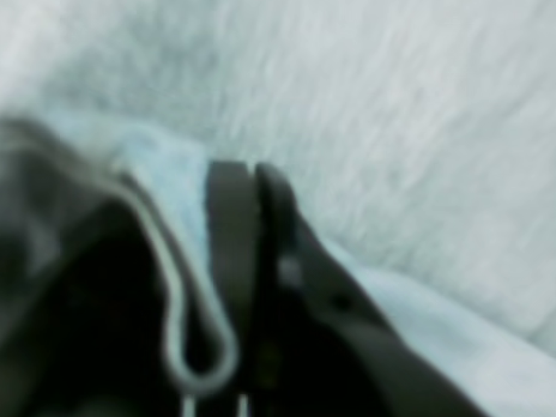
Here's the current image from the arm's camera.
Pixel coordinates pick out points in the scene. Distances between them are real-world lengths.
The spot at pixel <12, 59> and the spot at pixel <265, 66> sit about 2.8 inches from each other.
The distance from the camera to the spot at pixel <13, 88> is 5.4 inches.
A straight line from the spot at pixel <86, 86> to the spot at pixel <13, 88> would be 0.7 inches long.
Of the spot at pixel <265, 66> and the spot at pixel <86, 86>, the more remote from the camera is the spot at pixel <265, 66>.
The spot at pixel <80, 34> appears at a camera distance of 5.8 inches.
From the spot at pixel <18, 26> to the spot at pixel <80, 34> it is 0.6 inches.
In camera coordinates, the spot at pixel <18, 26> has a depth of 5.4 inches.
